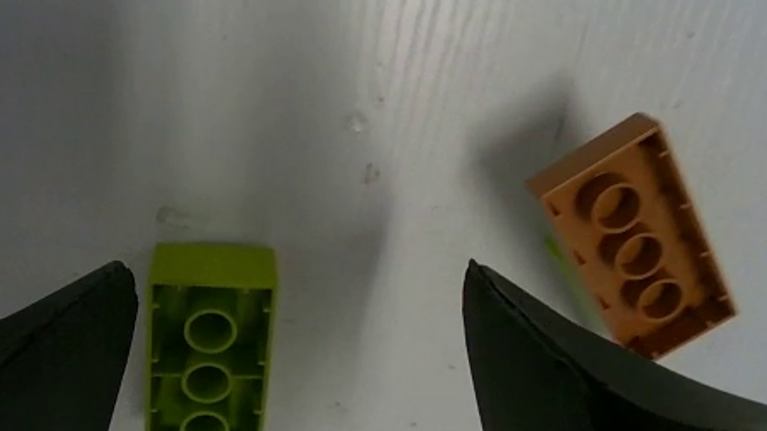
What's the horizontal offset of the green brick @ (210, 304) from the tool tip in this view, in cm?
2.3cm left
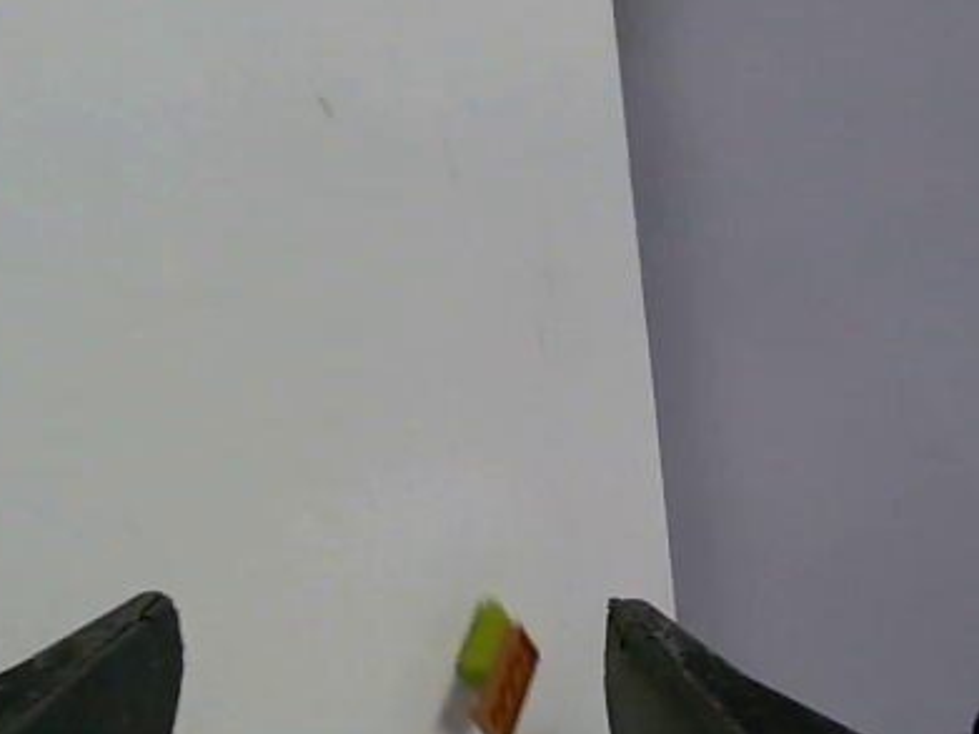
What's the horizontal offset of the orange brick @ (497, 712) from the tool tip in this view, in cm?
4.4cm right
